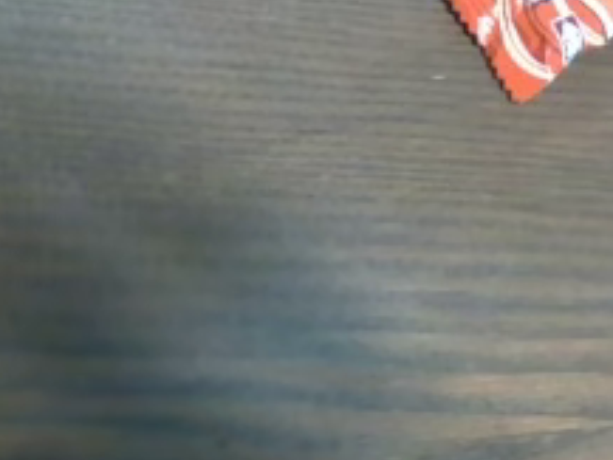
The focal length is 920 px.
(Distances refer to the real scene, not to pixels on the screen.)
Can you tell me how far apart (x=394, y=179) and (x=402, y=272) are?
0.026 metres

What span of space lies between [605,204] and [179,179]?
4.36 inches

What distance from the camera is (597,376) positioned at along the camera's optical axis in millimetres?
213

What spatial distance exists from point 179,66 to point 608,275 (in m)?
0.119

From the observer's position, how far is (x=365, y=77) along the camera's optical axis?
0.241 metres

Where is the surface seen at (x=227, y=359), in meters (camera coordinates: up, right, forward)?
(-0.028, -0.017, 0.197)

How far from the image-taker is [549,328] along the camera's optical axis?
217 mm

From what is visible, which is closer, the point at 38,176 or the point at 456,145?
the point at 38,176

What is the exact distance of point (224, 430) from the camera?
0.623ft

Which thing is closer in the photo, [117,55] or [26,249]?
[26,249]

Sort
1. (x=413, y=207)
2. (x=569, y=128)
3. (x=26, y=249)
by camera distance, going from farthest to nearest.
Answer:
(x=569, y=128), (x=413, y=207), (x=26, y=249)

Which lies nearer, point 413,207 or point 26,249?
point 26,249

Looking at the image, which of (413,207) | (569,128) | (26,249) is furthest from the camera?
(569,128)

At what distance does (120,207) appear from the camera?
209 mm

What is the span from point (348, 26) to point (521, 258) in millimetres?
78

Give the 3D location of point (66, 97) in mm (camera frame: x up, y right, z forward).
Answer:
(31, -56, 220)

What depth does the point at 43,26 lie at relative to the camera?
0.228 metres

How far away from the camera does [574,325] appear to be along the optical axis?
218 mm

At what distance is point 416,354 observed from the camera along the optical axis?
207 millimetres

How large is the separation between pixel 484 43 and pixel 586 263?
0.067 metres

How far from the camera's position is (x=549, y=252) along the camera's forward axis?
0.745 ft

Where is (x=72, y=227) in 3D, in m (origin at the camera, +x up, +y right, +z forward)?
(0.000, -0.051, 0.204)

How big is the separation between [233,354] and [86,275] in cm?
3.6
